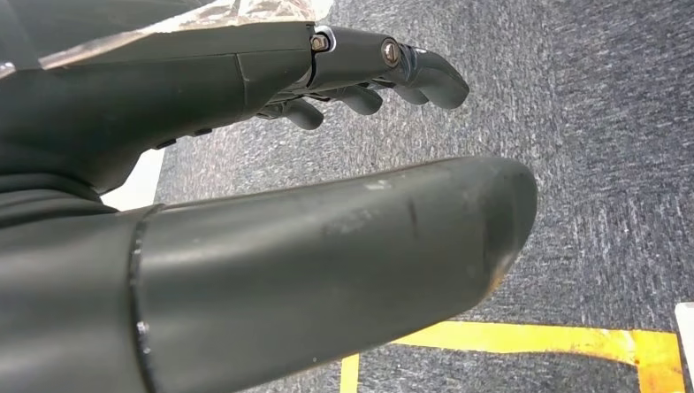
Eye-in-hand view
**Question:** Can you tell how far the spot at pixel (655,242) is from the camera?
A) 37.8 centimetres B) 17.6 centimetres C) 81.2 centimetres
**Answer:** A

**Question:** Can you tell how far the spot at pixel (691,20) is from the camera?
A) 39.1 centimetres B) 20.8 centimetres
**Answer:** A

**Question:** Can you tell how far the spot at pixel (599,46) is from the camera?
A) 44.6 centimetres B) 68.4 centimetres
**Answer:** A

